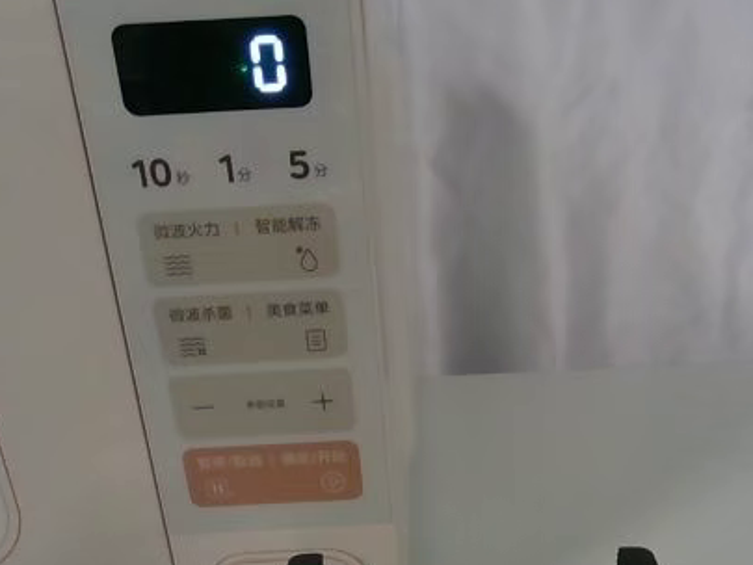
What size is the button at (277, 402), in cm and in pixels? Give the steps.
Real size ~ 5.7 cm
Opposite edges: (176, 408), (352, 399)
Size in pixels = sqrt((352 - 176)**2 + (408 - 399)**2) = 176 px
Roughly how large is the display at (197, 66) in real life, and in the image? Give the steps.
Real size ~ 5.2 cm
Opposite edges: (117, 71), (307, 60)
Size in pixels = sqrt((307 - 117)**2 + (71 - 60)**2) = 190 px
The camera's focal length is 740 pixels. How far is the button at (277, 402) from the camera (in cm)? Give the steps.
Distance = focal length * real size / size in pixels = 740 * 5.7 / 176 = 24.0 cm
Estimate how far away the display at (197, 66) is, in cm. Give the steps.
Distance = focal length * real size / size in pixels = 740 * 5.2 / 190 = 20.3 cm
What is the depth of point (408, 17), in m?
0.516
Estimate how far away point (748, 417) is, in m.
0.443
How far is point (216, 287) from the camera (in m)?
0.223
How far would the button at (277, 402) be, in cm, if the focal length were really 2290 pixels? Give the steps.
Distance = focal length * real size / size in pixels = 2290 * 5.7 / 176 = 74.2 cm
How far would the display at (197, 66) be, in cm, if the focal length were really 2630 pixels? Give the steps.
Distance = focal length * real size / size in pixels = 2630 * 5.2 / 190 = 72.0 cm
